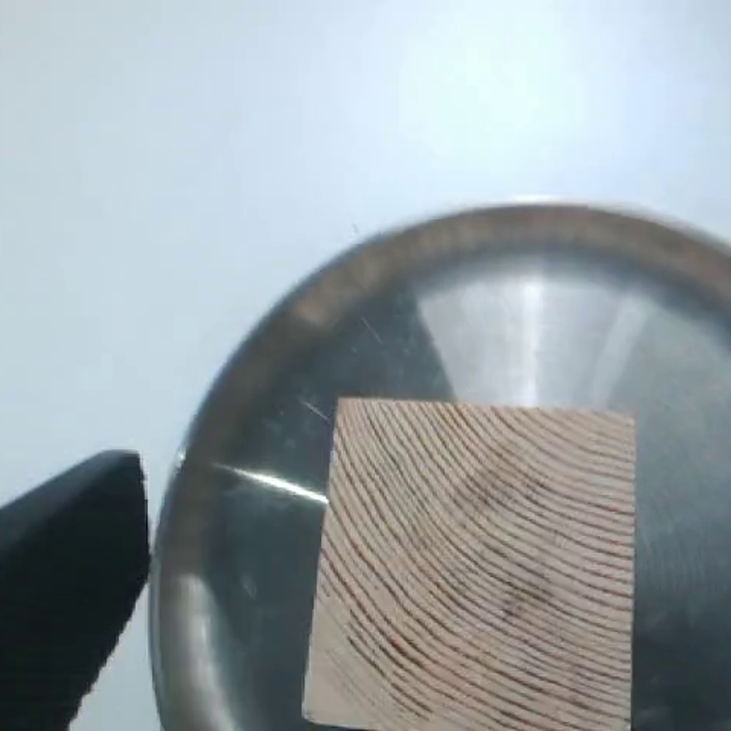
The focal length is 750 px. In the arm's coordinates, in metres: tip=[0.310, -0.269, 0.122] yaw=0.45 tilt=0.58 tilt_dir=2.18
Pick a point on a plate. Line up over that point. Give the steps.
Plate: pixel (259, 396)
Where the gripper would land: (486, 512)
Error right in the image ~ -0.086 m
Error up in the image ~ 0.042 m
Image right, in the arm's axes = (cos(yaw), sin(yaw)) = (cos(0.45), sin(0.45)) = (0.900, 0.435)
Image up, in the arm's axes = (-sin(yaw), cos(yaw)) = (-0.435, 0.900)
Move = error right * image right + error up * image up = -0.086 * (0.900, 0.435) + 0.042 * (-0.435, 0.900) = (-0.096, 0.000) m
New position = tip + move = (0.310, -0.269) + (-0.096, 0.000) = (0.214, -0.269) m
Length of the move = sqrt((-0.096)**2 + 0.000**2) = 0.096 m
Already lined up (within 0.02 m)? 0.096 >= 0.02, so no
